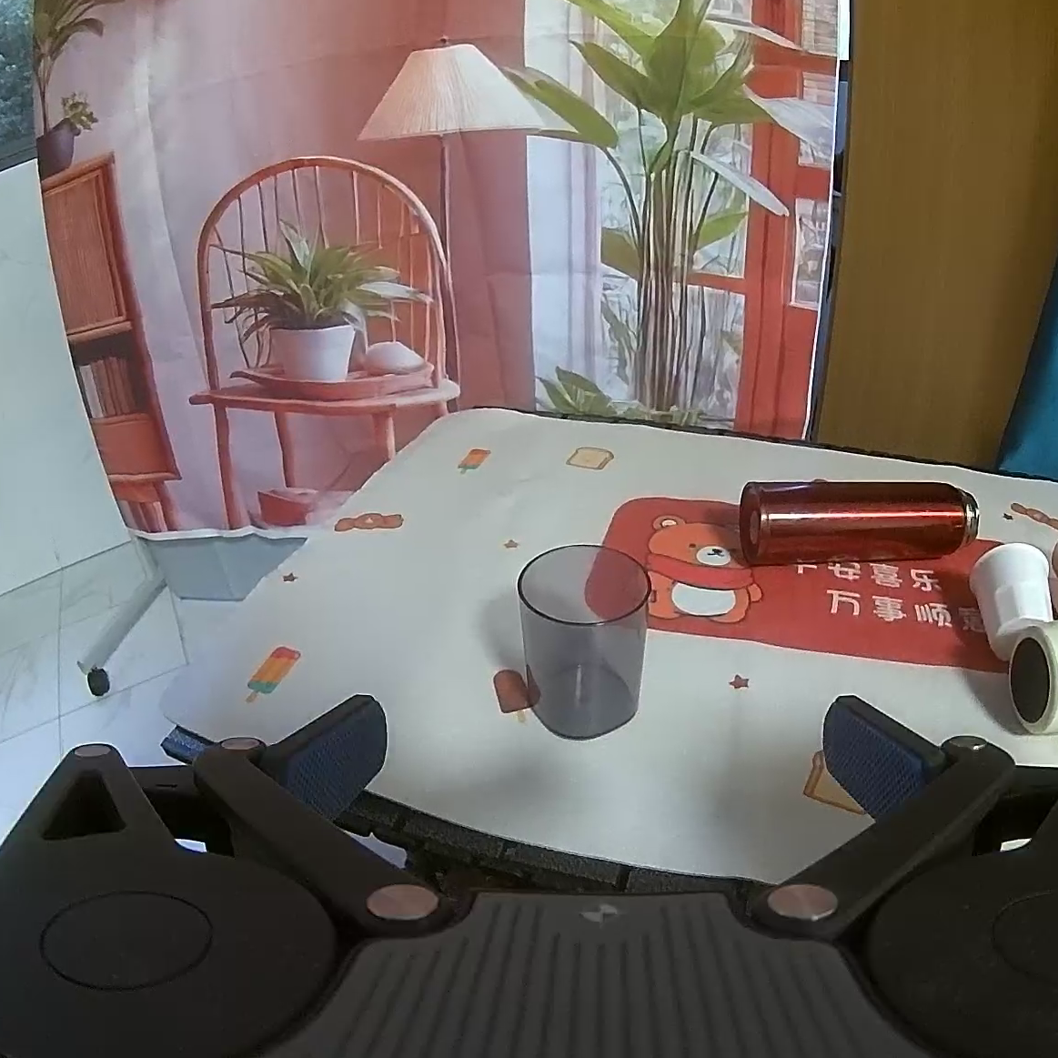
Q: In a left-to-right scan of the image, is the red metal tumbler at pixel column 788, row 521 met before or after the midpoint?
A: after
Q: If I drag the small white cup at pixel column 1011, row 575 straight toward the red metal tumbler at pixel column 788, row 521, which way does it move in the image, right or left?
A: left
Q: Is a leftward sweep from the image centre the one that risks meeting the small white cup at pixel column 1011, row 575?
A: no
